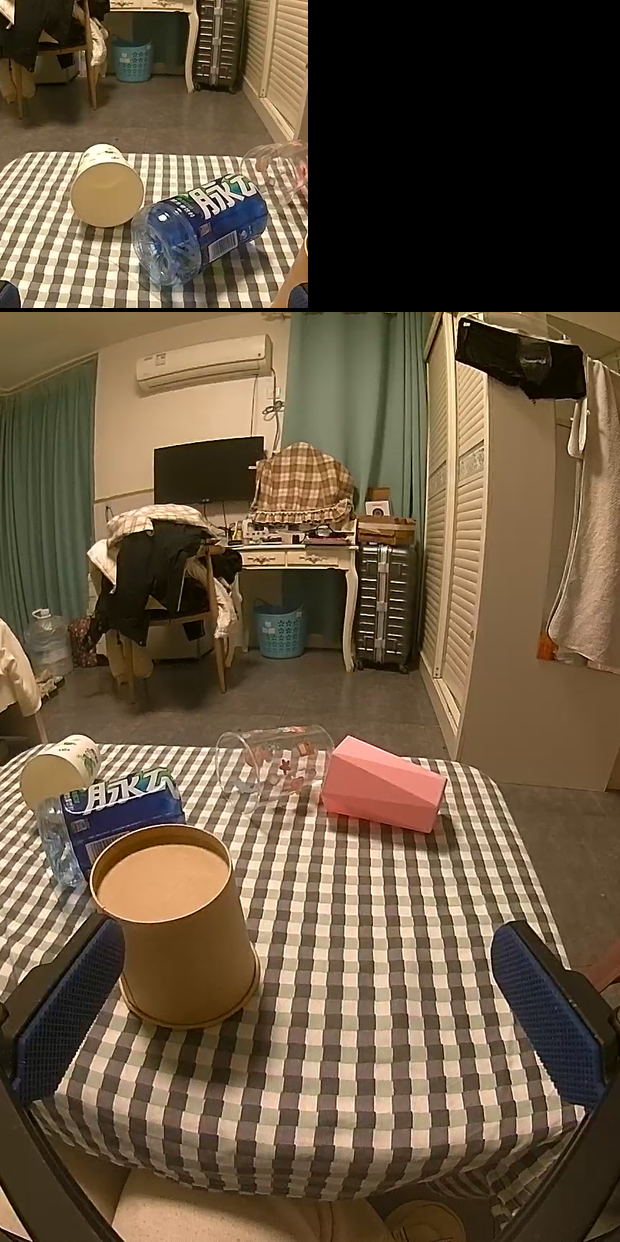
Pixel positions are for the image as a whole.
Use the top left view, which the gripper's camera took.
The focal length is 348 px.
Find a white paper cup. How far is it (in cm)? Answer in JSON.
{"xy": [106, 186], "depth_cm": 33.2}
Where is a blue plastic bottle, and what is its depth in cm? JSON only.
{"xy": [199, 227], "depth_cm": 26.0}
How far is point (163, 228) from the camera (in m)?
0.264
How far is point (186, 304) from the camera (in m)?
0.271
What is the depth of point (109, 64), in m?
2.679
